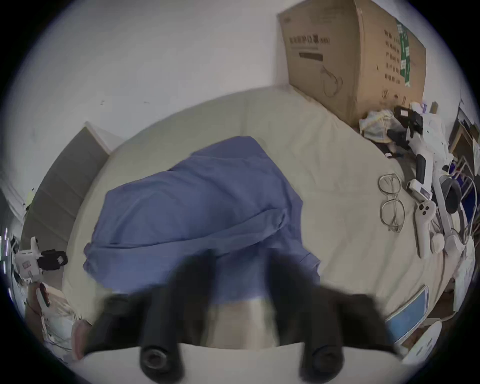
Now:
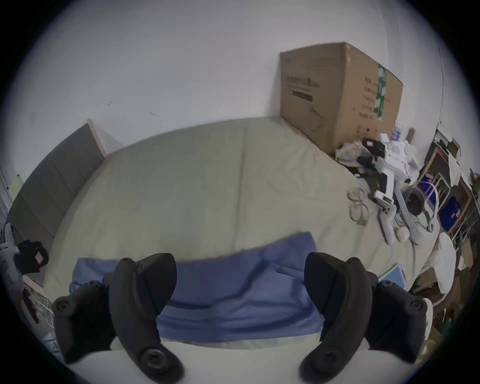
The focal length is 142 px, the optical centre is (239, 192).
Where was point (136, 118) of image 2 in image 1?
[131, 110]
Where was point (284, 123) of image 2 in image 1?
[293, 91]
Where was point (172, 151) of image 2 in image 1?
[165, 139]
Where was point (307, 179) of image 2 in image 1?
[324, 161]
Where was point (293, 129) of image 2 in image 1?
[305, 97]
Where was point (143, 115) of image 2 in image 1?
[138, 106]
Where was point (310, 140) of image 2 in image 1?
[327, 109]
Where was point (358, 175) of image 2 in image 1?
[389, 155]
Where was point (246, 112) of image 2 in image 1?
[249, 83]
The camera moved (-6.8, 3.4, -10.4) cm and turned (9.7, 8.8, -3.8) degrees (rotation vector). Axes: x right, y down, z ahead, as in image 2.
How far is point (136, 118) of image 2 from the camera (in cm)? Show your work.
Match in image 1: (131, 110)
Lens distortion: too large to triangulate
Depth by eye ≈ 75.7 cm
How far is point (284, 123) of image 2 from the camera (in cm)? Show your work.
Match in image 1: (293, 91)
Lens distortion: too large to triangulate
Depth by eye ≈ 81.2 cm
